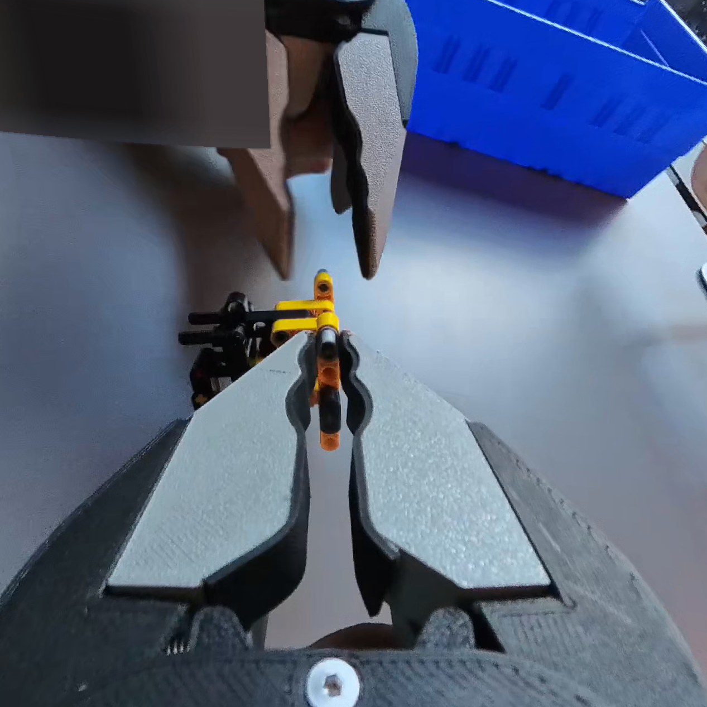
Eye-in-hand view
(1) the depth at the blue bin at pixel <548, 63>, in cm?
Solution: 35.0 centimetres
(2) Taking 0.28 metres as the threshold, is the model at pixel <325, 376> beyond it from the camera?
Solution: no
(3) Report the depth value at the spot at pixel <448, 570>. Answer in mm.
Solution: 66 millimetres
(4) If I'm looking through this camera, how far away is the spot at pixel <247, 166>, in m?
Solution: 0.173 metres
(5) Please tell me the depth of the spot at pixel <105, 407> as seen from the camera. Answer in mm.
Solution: 187 millimetres
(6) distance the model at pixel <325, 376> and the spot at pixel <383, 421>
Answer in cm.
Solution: 4.7 centimetres
